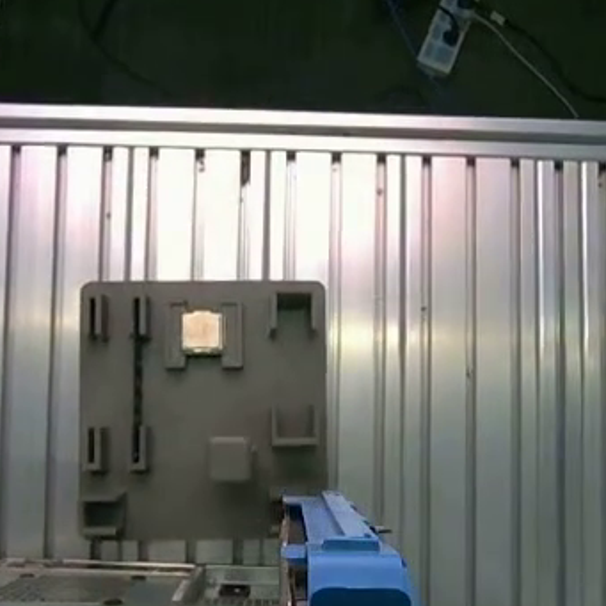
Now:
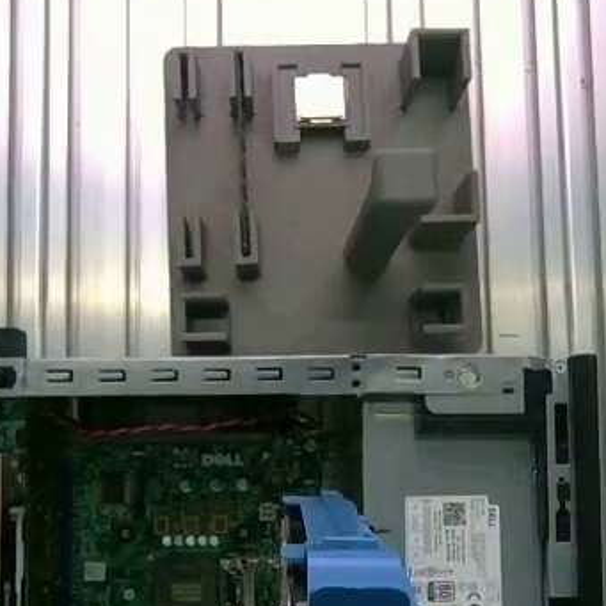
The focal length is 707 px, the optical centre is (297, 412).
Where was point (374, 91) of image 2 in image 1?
[247, 323]
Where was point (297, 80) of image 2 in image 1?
[185, 316]
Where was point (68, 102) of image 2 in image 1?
[4, 323]
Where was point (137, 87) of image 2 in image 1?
[59, 312]
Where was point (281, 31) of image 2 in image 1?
[177, 267]
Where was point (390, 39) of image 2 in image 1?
[264, 275]
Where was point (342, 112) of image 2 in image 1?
[219, 343]
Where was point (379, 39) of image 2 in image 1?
[256, 276]
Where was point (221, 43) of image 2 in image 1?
[128, 276]
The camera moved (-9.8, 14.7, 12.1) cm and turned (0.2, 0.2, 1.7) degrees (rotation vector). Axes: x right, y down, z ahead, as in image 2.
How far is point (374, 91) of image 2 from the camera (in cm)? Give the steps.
Match in image 1: (247, 323)
Lens distortion: small
With the camera's turn undone = (247, 323) rotated by (-0.2, -0.2, -1.7) degrees = (242, 327)
Shift in y = 327 - 91 = 236 px
Pixels from centre = 327 - 412 = -85 px
Depth = (focal length * move down - pixels from centre * move ahead) / shift = (707 * 14.7 - (-85) * 12.1) / 236 = (10392.9 - (-1028.5)) / 236 = 11421.4 / 236 = 48.4 cm
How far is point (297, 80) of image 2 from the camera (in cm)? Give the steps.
Match in image 1: (185, 316)
Lens distortion: small
With the camera's turn undone = (185, 316) rotated by (-0.2, -0.2, -1.7) degrees = (180, 322)
Shift in y = 322 - 80 = 242 px
Pixels from centre = 322 - 412 = -90 px
Depth = (focal length * move down - pixels from centre * move ahead) / shift = (707 * 14.7 - (-90) * 12.1) / 242 = (10392.9 - (-1089)) / 242 = 11481.9 / 242 = 47.4 cm
